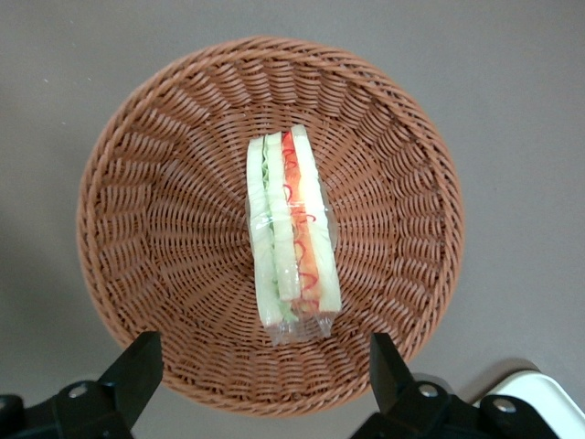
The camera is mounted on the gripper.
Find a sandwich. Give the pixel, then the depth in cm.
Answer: x=290, y=232, 21.9 centimetres
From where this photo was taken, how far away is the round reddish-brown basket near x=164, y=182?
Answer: 30.2 centimetres.
